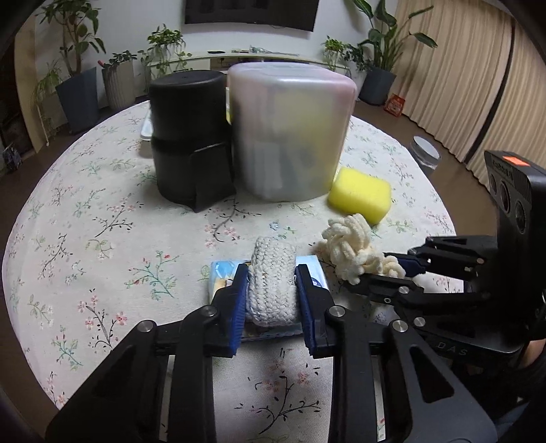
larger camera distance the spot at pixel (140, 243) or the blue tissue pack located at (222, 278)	The spot at pixel (140, 243).
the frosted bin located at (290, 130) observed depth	154 millimetres.
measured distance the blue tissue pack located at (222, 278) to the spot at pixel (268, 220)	82 millimetres.
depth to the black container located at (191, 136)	151 millimetres.
